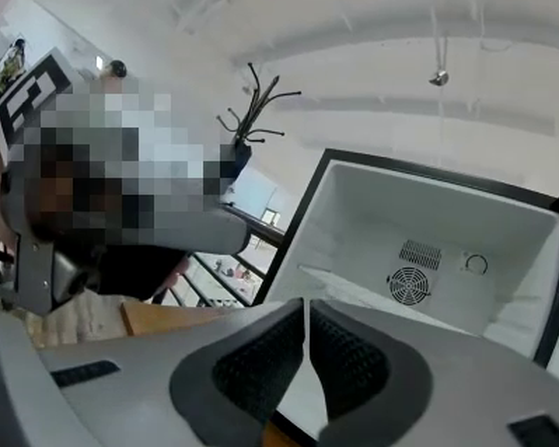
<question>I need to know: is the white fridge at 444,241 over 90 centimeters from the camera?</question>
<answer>no</answer>
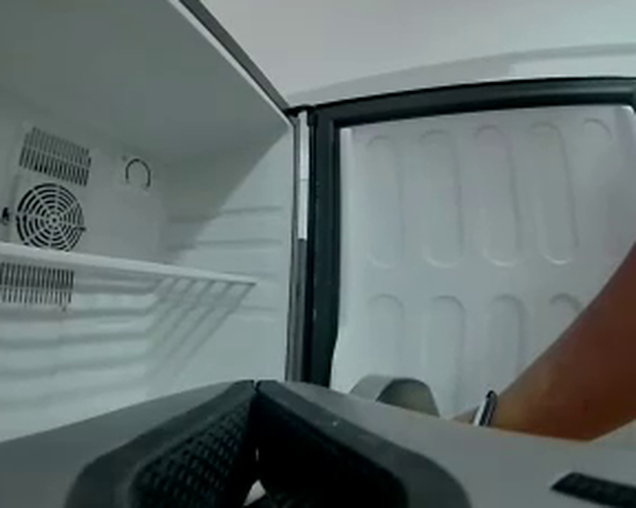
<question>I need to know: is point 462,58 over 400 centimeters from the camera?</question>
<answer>no</answer>
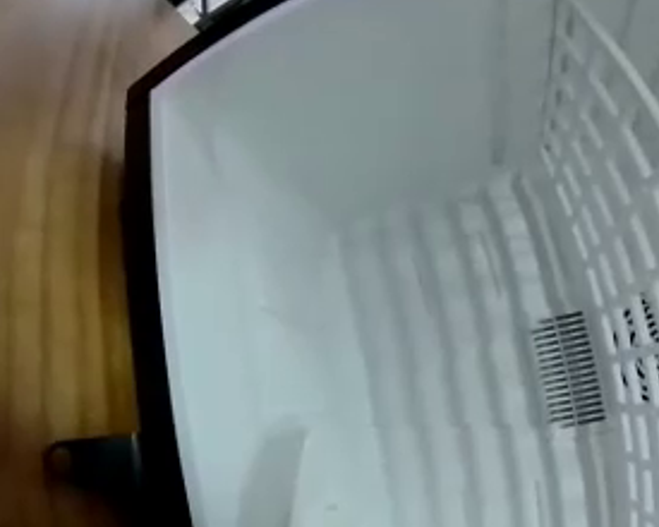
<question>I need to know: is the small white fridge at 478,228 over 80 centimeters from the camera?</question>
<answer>no</answer>
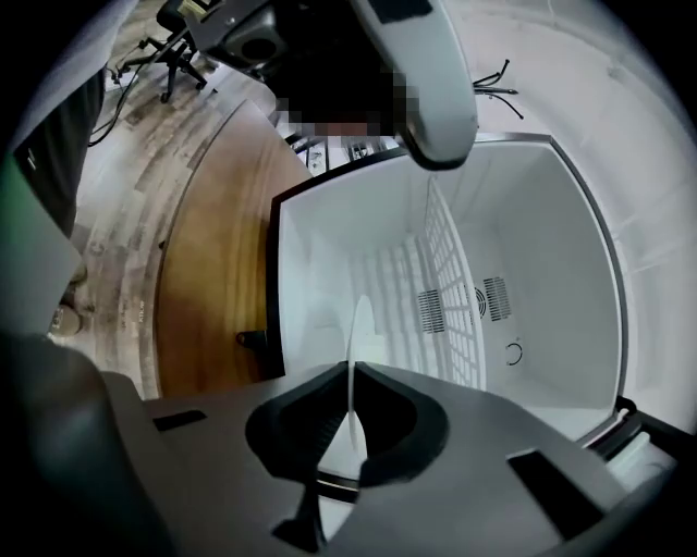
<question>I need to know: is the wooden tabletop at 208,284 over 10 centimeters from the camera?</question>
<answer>yes</answer>
